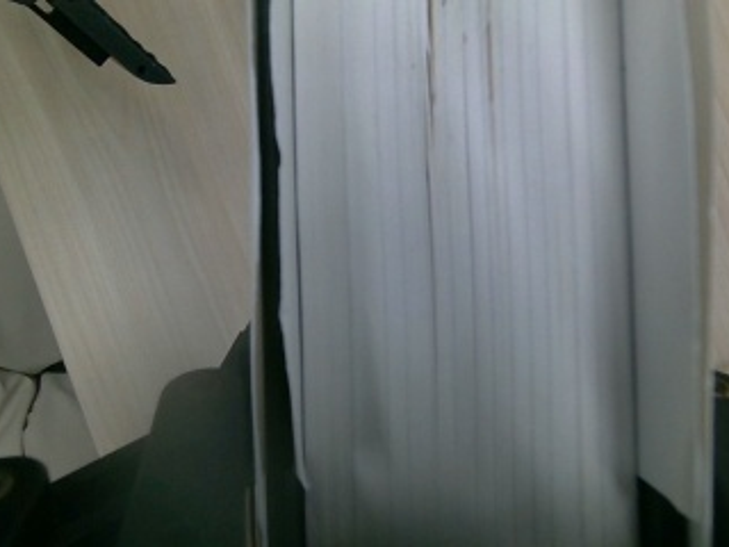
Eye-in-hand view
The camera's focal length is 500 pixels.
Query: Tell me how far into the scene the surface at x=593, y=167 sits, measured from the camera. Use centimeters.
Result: ~6.5 cm
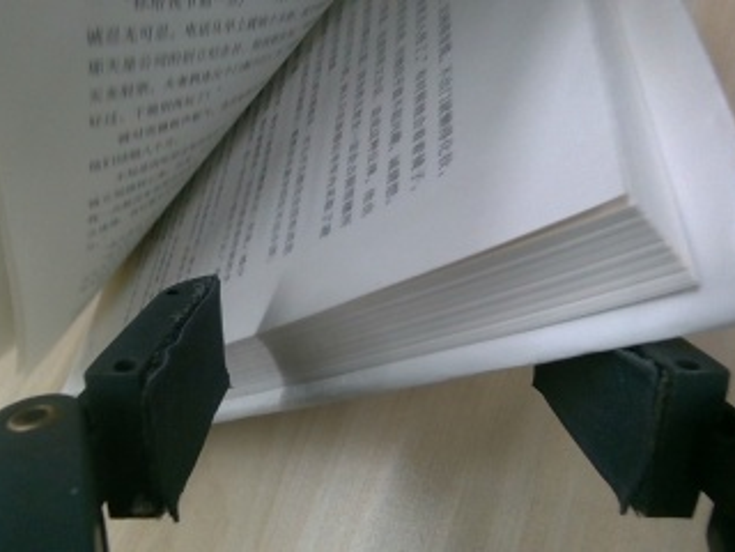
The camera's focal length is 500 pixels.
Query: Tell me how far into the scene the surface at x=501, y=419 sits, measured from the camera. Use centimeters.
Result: ~15.6 cm
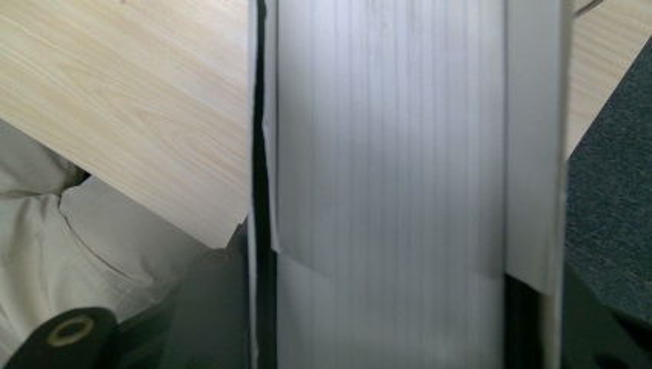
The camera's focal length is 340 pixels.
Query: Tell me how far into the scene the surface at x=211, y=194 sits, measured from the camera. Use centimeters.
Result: ~29.7 cm
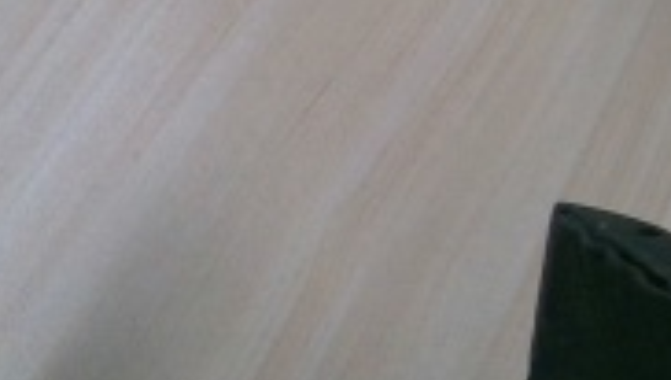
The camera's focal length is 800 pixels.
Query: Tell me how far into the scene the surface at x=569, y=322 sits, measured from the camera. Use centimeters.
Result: ~9.8 cm
